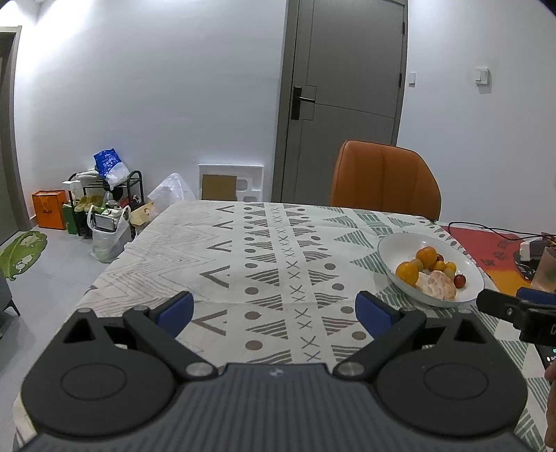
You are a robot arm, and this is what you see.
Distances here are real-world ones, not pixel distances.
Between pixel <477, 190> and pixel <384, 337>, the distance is 126.5 centimetres.
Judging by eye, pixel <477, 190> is 92.4 centimetres from the camera.
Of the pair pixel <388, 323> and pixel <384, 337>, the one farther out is pixel <388, 323>.
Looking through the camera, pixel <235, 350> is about 25.4 centimetres away.
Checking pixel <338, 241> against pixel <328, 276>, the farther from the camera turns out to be pixel <338, 241>.
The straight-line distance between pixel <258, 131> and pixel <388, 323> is 173.3 centimetres.
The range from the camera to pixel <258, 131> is 166.6 centimetres.
